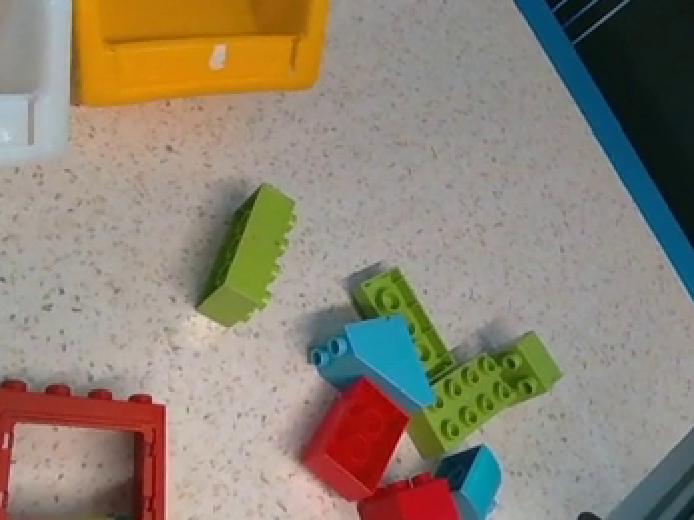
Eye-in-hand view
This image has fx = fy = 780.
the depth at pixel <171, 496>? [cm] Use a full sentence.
Pixel <171, 496> appears at a camera distance of 32.0 cm.
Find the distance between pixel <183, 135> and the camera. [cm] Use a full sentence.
The estimated depth of pixel <183, 135> from the camera is 40.5 cm.
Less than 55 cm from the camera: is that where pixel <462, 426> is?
Yep.
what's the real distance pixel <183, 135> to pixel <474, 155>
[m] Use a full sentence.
Pixel <183, 135> and pixel <474, 155> are 0.220 m apart.
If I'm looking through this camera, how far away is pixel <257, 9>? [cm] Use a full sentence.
The estimated depth of pixel <257, 9> from the camera is 42.6 cm.
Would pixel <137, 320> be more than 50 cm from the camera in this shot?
Nope.
